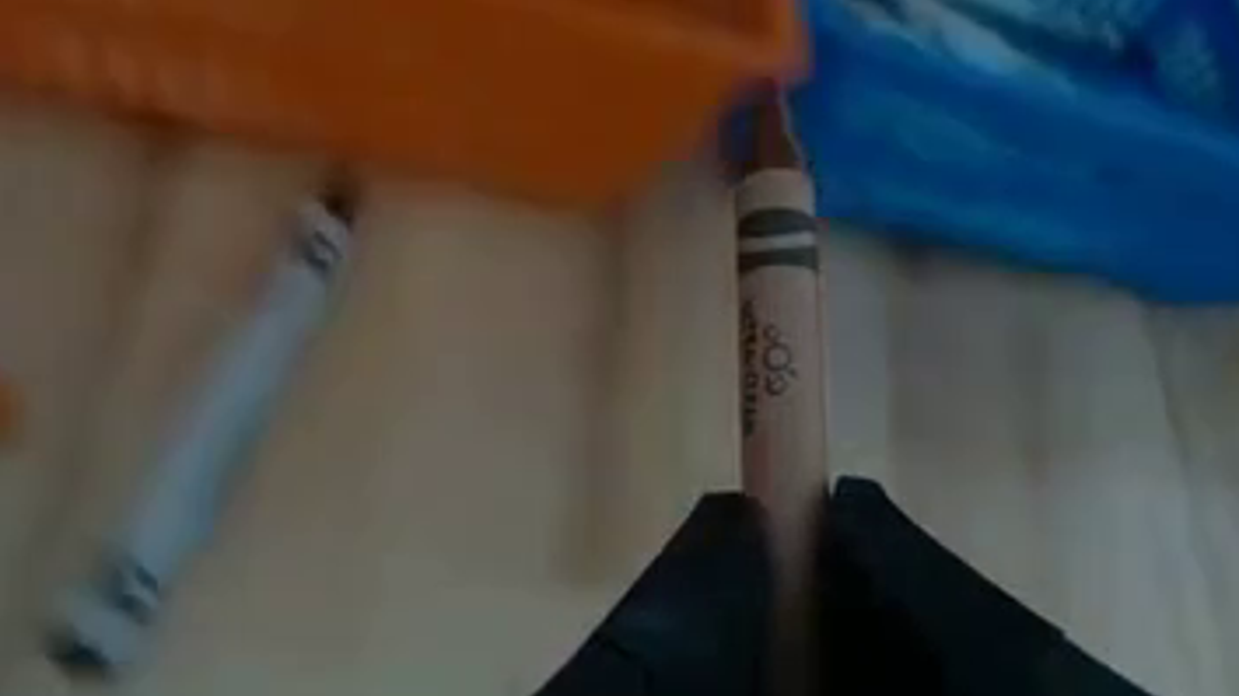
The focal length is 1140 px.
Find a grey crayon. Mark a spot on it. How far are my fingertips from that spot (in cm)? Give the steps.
Where the fingertips would meet: pixel (783, 539), depth ≈ 10.9 cm
Grey crayon: pixel (211, 484), depth ≈ 16.5 cm
Ahead = object depth - fingertip depth = 16.5 - 10.9 = 5.6 cm
Right of the fingertips ≈ -7.8 cm
Down from the fingertips ≈ 0.2 cm
Distance = sqrt(ahead^2 + right^2 + down^2) = sqrt(5.6^2 + (-7.8)^2 + 0.2^2) = 9.6 cm
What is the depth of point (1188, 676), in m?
0.215
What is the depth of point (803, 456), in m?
0.103
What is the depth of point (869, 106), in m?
0.196
